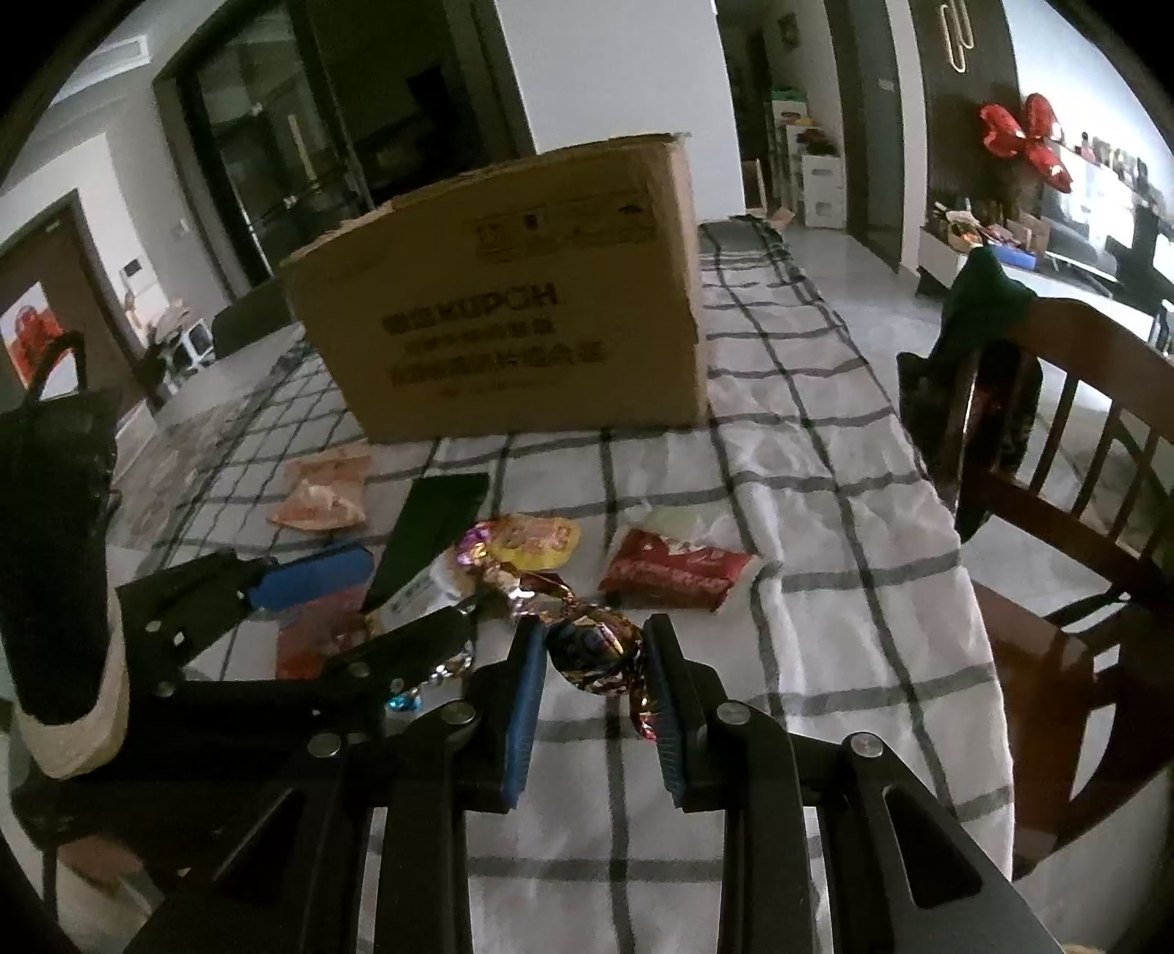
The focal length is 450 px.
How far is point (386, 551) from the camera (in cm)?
21.9
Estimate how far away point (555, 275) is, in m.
0.183
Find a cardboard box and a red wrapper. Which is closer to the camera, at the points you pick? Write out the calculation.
Cardboard box: at (527, 293), depth ≈ 19.2 cm
Red wrapper: at (670, 571), depth ≈ 16.8 cm
Comparison: 16.8 < 19.2
Answer: red wrapper
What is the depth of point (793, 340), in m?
0.283
